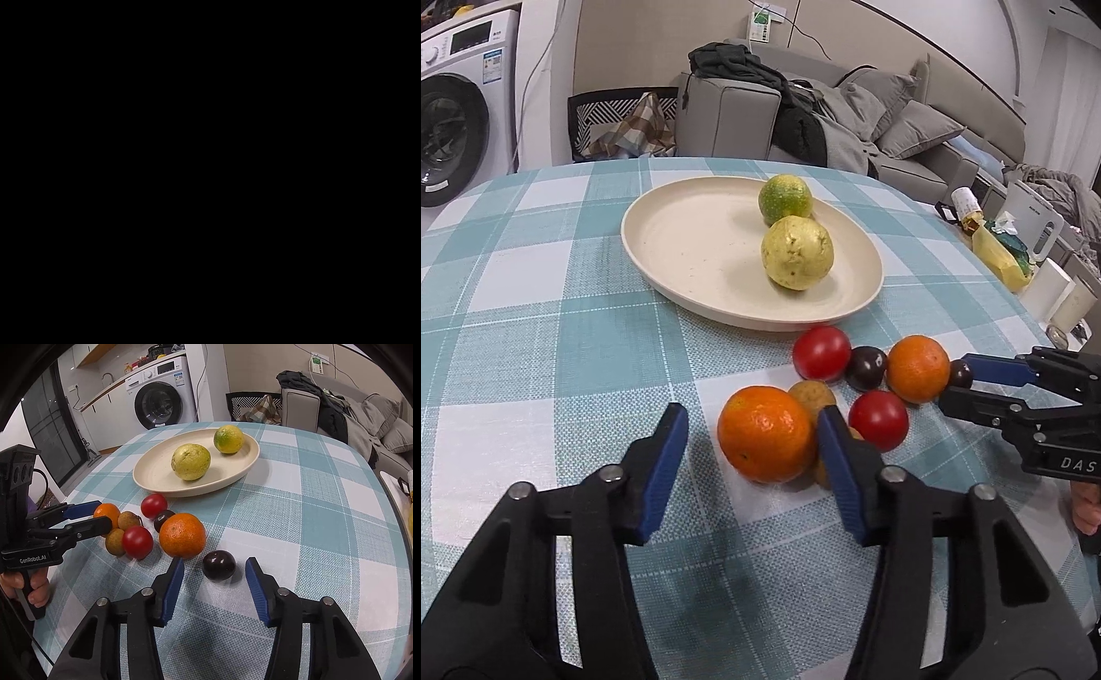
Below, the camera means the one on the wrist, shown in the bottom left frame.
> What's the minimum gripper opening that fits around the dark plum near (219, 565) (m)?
0.026 meters
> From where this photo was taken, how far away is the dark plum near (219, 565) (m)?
0.113 meters
